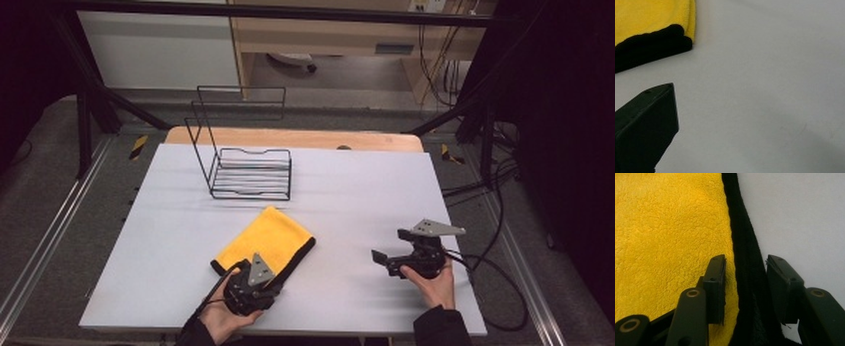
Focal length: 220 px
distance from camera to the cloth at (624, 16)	29.7 centimeters
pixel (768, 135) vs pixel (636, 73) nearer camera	pixel (768, 135)
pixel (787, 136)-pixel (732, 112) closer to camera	pixel (787, 136)
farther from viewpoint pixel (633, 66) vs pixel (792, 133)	pixel (633, 66)
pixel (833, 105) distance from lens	15.3 centimeters
